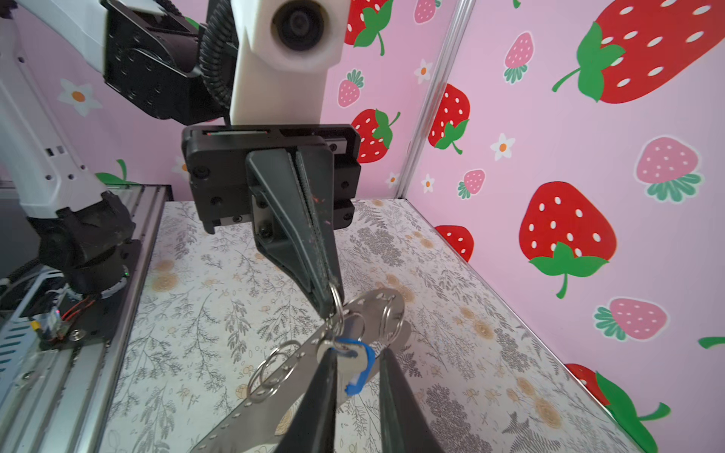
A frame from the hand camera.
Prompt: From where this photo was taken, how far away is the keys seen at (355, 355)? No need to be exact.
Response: ~12 centimetres

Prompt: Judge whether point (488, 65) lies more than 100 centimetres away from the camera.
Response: no

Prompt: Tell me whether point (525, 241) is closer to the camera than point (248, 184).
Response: no

